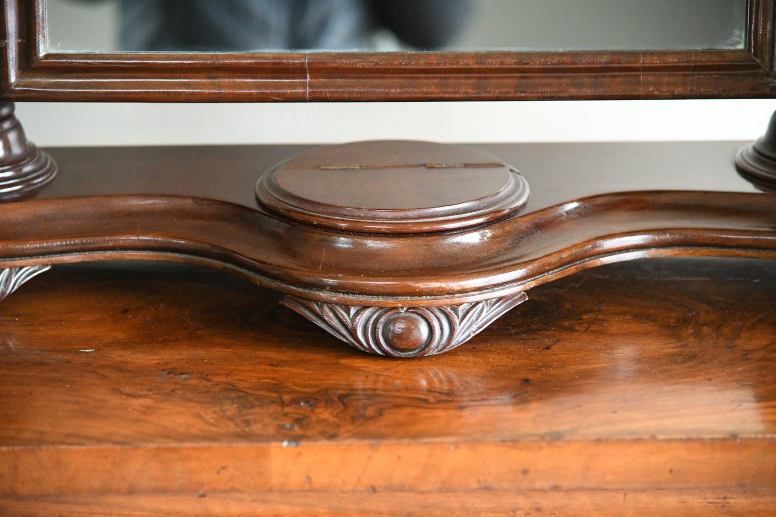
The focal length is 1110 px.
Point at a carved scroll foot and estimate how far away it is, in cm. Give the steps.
Pixel: (403, 323)
Edges: (282, 304), (527, 297)
Size in pixels = sqrt((527 - 282)^2 + (304 - 297)^2) = 245 px
Actual size ≈ 16.2 cm
Distance = focal length * actual size / size in pixels = 1110 * 16.2 / 245 = 73.4 cm
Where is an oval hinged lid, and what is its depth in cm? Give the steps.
Pixel: (391, 187)
Edges: (256, 187), (526, 187)
Size in pixels = 526 - 256 = 270 px
Actual size ≈ 18.7 cm
Distance = focal length * actual size / size in pixels = 1110 * 18.7 / 270 = 76.9 cm
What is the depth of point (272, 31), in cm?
81.1
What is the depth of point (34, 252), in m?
0.771
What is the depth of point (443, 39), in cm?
81.7
